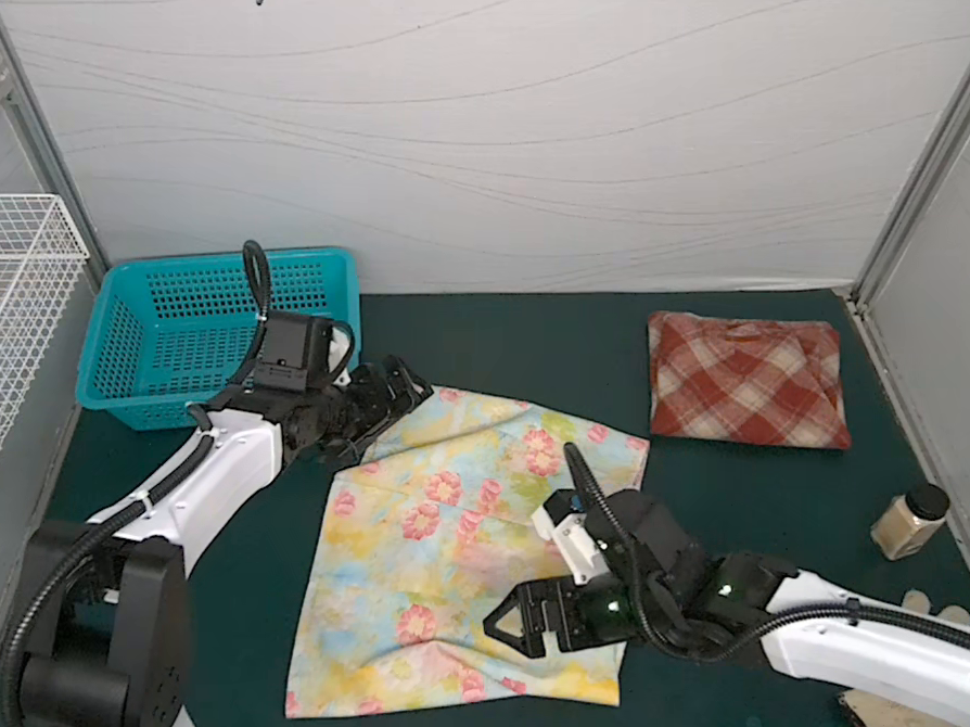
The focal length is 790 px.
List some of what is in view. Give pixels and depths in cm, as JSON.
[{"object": "red plaid skirt", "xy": [751, 379], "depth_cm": 110.7}, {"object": "small jar black lid", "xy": [914, 518], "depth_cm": 90.1}]
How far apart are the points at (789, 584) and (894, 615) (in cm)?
7.4
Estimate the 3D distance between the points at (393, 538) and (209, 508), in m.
0.444
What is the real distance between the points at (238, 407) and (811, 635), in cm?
46.8
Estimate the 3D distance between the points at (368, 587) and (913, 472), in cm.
72.6
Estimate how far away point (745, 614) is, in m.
0.584
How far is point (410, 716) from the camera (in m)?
0.834
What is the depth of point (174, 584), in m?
0.469
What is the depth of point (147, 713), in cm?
46.4
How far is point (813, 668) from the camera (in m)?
0.555
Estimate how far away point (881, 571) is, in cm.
97.1
